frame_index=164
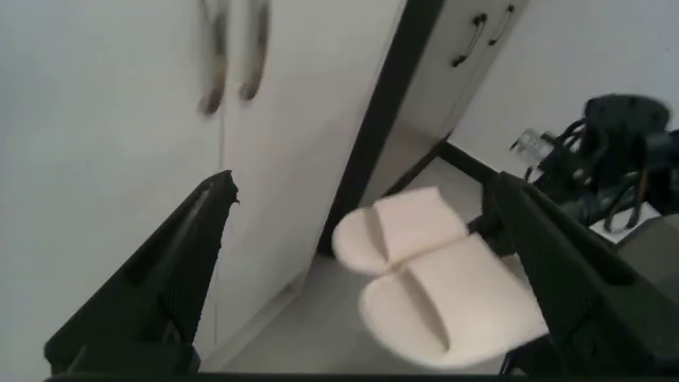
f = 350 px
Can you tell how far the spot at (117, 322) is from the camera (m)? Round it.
About 0.07 m.
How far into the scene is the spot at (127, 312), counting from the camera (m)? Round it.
About 0.07 m.
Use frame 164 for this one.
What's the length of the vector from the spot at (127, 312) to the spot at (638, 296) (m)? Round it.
About 0.11 m.
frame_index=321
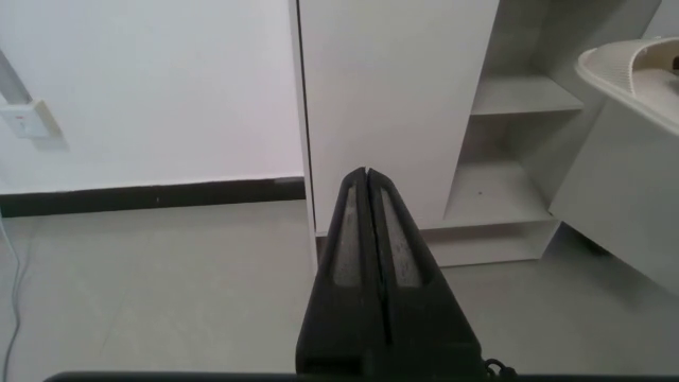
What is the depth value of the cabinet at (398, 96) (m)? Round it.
About 0.38 m.
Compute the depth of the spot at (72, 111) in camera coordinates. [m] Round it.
About 0.57 m.
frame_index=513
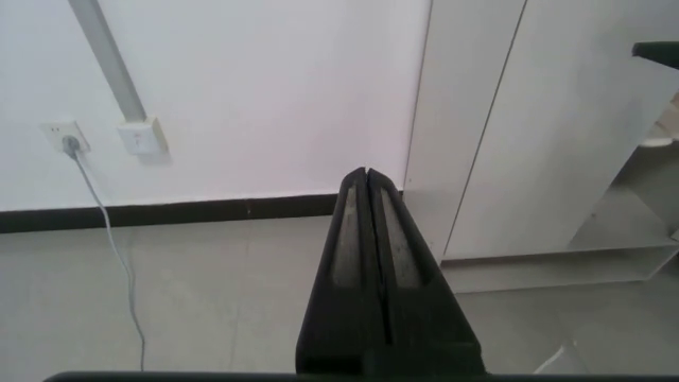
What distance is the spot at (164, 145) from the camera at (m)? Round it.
About 0.57 m.
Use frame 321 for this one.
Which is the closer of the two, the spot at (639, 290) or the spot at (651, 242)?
The spot at (651, 242).
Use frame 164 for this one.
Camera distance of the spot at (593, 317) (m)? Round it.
About 0.08 m.
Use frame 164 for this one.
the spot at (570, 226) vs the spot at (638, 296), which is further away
The spot at (570, 226).
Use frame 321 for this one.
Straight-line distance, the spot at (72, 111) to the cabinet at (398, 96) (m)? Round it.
About 0.54 m.
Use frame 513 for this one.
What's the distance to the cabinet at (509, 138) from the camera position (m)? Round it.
About 0.37 m.
